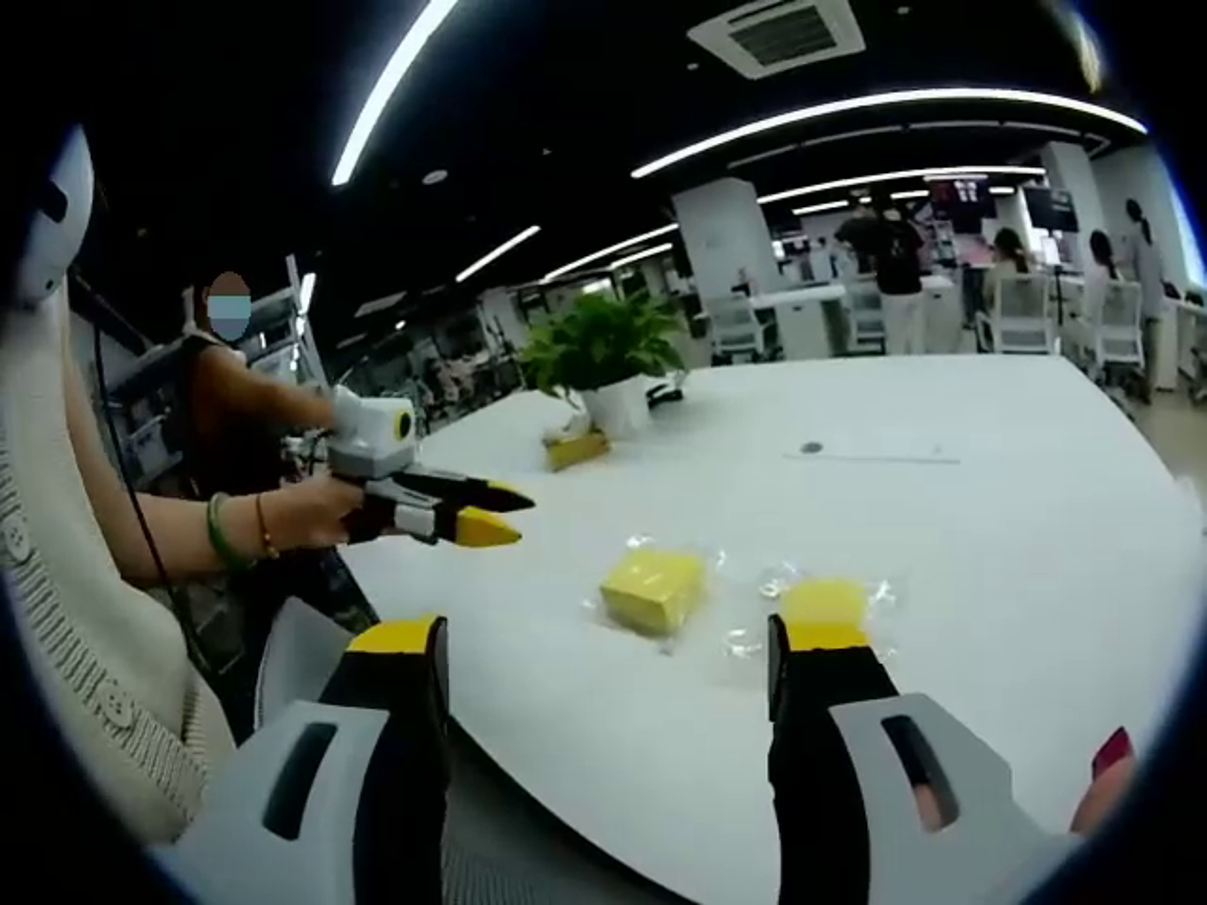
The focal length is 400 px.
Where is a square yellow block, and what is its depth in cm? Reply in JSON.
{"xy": [651, 592], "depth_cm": 35.3}
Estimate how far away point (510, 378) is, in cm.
549.3
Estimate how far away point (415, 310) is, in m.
5.079
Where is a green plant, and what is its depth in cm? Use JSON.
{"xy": [610, 340], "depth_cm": 81.4}
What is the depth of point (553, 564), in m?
0.514
